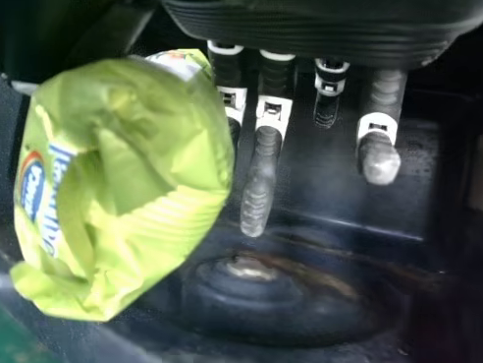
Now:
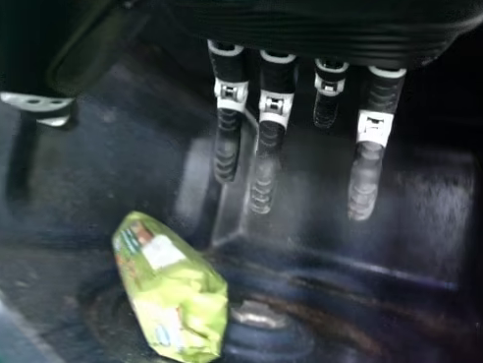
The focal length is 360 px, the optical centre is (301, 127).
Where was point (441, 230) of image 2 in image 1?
[407, 189]
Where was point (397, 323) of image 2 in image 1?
[371, 272]
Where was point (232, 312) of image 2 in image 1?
[228, 268]
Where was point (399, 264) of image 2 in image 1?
[370, 220]
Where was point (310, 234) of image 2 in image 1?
[289, 196]
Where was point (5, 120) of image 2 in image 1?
[8, 107]
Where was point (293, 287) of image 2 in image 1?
[275, 243]
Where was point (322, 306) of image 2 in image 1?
[303, 259]
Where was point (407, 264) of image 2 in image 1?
[378, 219]
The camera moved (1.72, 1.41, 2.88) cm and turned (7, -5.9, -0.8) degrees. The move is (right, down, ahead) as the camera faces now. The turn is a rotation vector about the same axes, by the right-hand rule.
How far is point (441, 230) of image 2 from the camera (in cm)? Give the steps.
In image 1: (407, 189)
Lens distortion: too large to triangulate
Depth ~ 34.5 cm
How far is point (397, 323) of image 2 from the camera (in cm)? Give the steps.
In image 1: (371, 272)
Lens distortion: too large to triangulate
Depth ~ 28.5 cm
